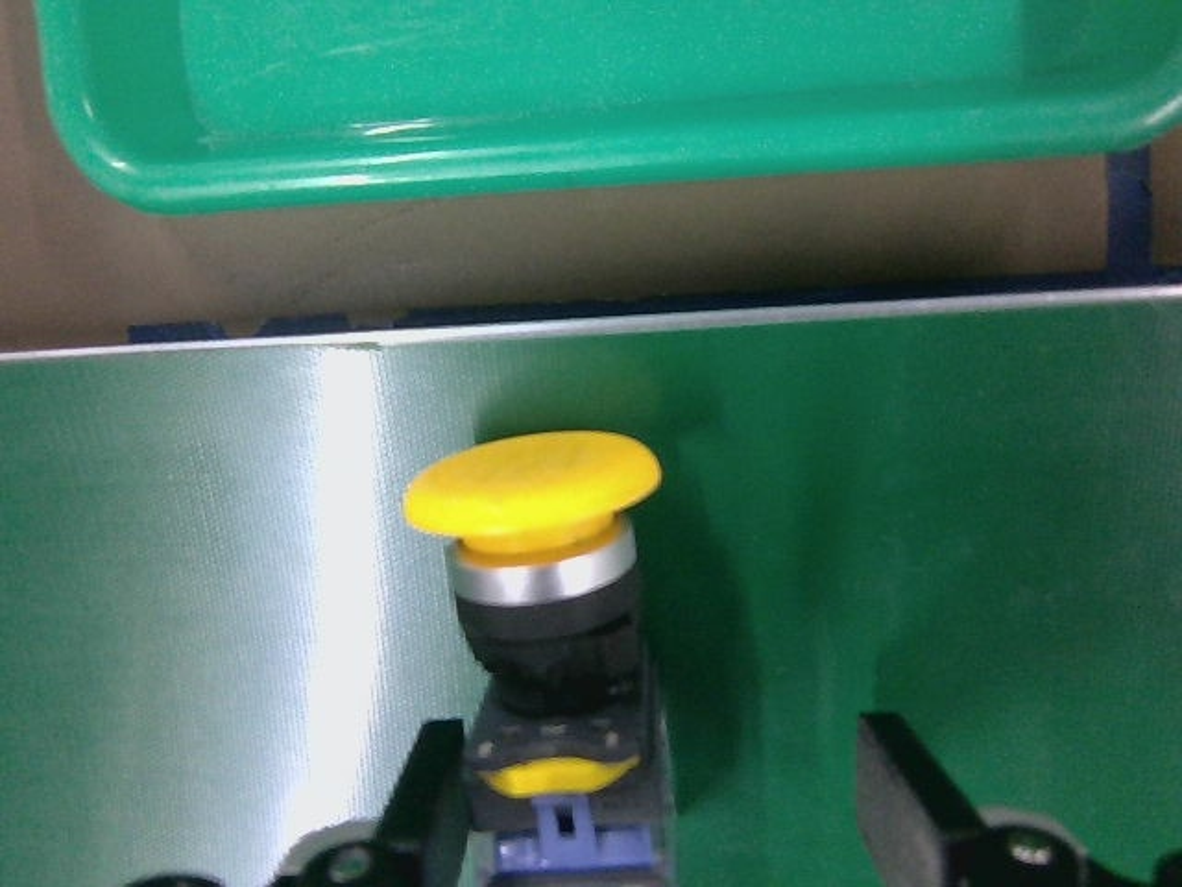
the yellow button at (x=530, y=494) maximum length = 4.0 cm.
